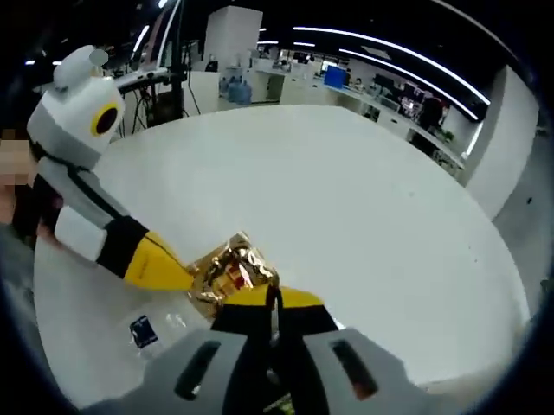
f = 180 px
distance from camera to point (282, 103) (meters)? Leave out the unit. 2.541
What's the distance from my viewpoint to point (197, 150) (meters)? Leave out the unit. 0.263
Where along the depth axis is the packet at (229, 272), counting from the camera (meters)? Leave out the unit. 0.128
